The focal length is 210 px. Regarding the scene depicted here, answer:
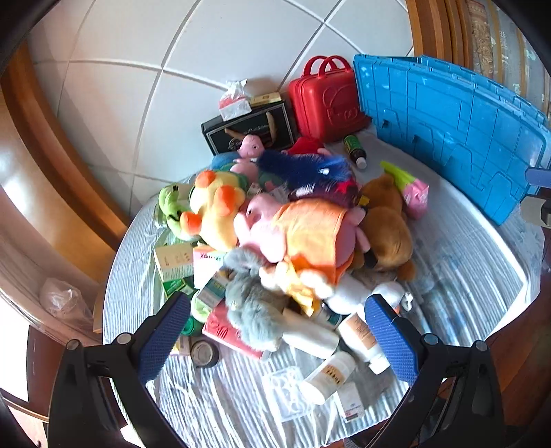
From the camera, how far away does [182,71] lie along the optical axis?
49.3cm

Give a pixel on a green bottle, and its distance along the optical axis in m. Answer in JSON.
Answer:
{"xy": [354, 150], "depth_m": 0.535}

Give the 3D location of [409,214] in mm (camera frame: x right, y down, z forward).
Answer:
(281, -39, 378)

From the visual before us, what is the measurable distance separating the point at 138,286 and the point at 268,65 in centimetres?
81.2

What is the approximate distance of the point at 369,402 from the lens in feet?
0.735

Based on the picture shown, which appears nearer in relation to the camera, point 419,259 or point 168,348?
point 168,348

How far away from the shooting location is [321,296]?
243 mm

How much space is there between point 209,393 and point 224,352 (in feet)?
0.299

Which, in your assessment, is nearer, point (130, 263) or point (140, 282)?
point (140, 282)

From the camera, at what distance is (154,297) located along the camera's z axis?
1.471 ft

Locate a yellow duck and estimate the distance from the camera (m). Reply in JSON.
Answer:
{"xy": [213, 207], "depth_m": 0.329}

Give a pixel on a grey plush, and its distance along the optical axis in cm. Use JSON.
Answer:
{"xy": [251, 310], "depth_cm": 26.1}

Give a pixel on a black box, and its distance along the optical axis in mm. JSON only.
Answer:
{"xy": [251, 128], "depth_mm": 598}

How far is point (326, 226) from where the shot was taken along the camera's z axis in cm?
24.0

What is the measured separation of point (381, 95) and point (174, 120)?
67.0 cm

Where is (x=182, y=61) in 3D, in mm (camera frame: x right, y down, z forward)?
(-302, -556, 468)

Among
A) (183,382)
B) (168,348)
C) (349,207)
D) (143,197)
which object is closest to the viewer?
(168,348)

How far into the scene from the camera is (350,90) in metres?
0.531

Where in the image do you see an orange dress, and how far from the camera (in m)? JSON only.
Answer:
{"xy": [310, 231], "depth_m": 0.249}

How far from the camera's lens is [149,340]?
0.066 meters

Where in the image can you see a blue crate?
[447, 131]

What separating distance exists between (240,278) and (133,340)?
0.249 metres

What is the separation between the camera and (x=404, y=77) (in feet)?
1.075
